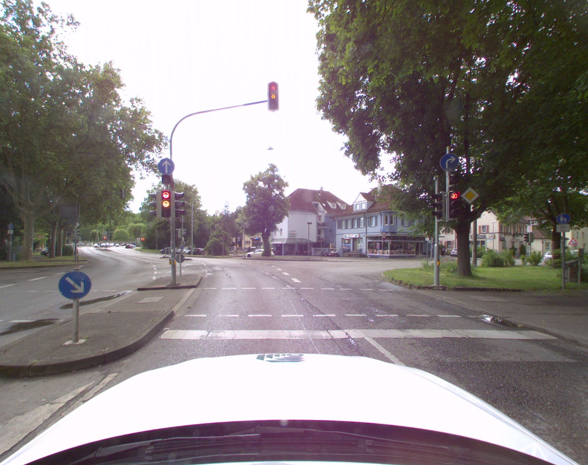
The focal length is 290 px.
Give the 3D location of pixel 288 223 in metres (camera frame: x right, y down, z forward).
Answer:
(-1.31, -1.63, 56.75)

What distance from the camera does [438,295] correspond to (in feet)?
30.1

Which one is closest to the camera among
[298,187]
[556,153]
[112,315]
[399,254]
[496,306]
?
[112,315]

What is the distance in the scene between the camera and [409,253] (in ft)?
150

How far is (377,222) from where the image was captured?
46.3 metres

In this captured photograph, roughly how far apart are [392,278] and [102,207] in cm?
3636

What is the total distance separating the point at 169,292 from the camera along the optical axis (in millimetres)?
9220

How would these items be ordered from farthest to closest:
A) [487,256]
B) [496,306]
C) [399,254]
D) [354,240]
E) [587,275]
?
[354,240] > [399,254] > [487,256] > [587,275] > [496,306]

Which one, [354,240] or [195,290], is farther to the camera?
[354,240]

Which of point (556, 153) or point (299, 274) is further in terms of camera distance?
point (299, 274)

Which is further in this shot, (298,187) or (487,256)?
(298,187)

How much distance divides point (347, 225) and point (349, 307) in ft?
153

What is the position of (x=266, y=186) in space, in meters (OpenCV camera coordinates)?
(-3.52, -5.55, 36.08)

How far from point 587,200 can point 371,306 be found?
30850mm

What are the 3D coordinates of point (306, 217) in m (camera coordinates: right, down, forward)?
(2.20, -3.01, 58.67)

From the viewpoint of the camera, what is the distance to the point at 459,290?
420 inches

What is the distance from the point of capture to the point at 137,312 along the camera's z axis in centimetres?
581

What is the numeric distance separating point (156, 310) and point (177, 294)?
2.79 m

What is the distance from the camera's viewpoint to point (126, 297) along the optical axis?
27.7ft

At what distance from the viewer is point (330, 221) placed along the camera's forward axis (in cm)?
6195

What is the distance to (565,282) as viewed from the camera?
1289 cm

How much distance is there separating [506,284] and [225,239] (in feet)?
110

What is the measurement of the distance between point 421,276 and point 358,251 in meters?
34.9
